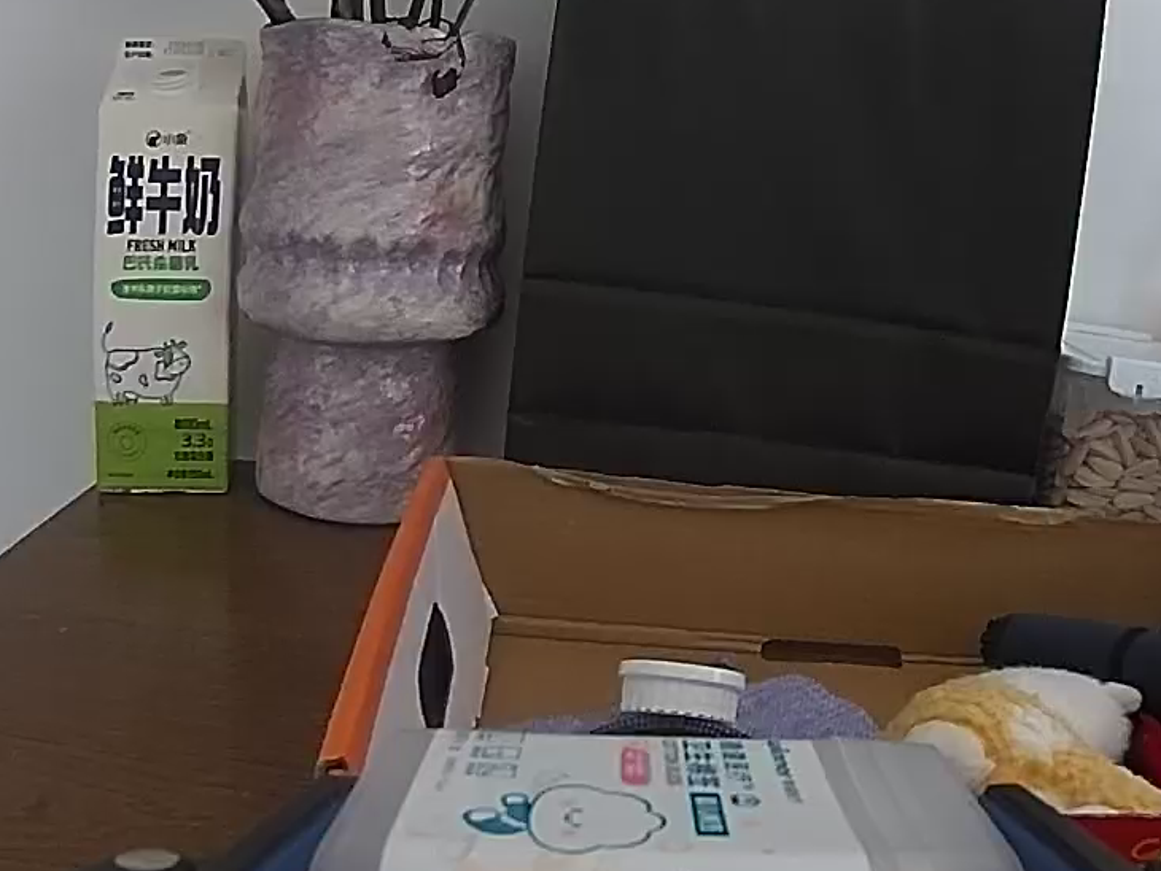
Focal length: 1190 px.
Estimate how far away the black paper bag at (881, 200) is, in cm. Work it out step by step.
Actual span ≈ 25.5 cm
Endpoints: (534, 162), (1078, 222)
Span in the image = √((1078 − 534)² + (222 − 162)²) = 547 px
Distance = focal length × actual span / span in the image = 1190 × 25.5 / 547 = 55.5 cm
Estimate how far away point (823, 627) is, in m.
0.485
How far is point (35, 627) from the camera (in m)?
0.428
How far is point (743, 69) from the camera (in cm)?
52.2
